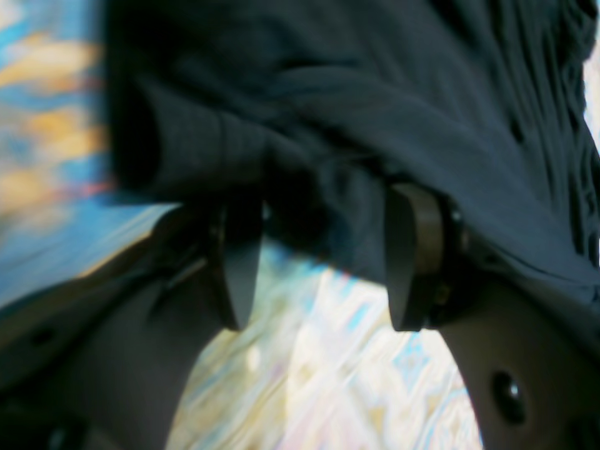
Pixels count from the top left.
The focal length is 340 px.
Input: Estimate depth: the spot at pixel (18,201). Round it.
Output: Depth: 8 cm.
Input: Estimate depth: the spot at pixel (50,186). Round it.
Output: Depth: 8 cm.
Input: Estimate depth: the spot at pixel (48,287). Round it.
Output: Depth: 8 cm.
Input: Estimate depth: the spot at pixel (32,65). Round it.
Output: Depth: 8 cm.
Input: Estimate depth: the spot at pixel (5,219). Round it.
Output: Depth: 8 cm.
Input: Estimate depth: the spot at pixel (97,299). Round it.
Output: Depth: 7 cm.
